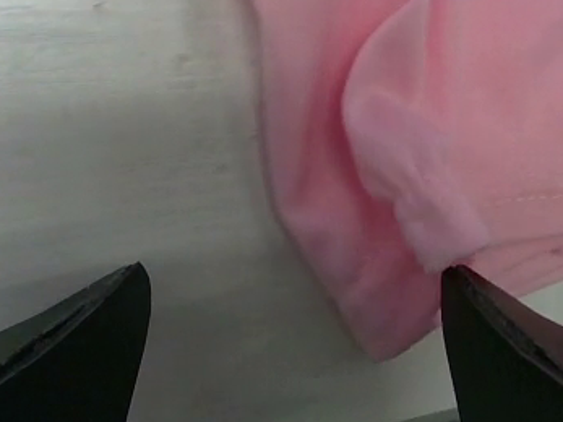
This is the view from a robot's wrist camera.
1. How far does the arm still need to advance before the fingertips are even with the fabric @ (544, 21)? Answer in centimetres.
6.9cm
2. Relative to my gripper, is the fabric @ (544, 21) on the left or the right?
right
